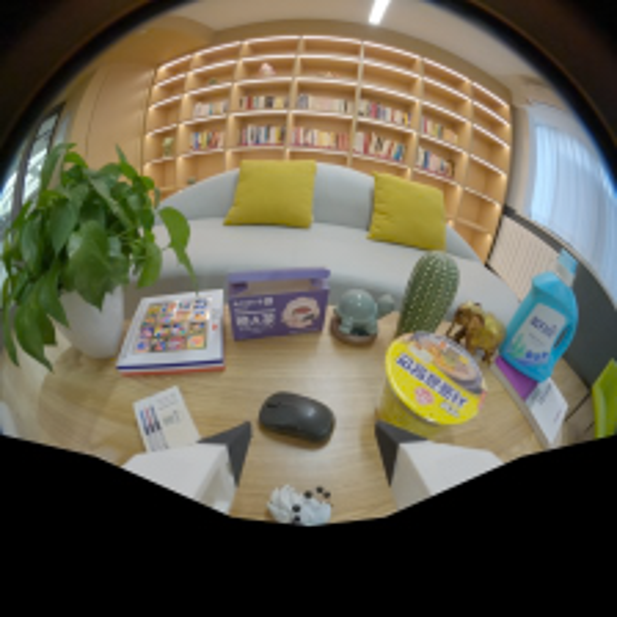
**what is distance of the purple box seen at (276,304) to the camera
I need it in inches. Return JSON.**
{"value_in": 14.7}

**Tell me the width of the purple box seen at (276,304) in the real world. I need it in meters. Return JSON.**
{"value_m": 0.153}

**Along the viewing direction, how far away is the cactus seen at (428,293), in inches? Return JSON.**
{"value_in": 13.3}

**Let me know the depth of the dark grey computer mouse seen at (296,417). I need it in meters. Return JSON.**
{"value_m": 0.260}

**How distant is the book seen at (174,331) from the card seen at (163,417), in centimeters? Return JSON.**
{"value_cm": 16.4}

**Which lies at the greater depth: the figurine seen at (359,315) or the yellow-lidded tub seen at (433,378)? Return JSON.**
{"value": "figurine"}

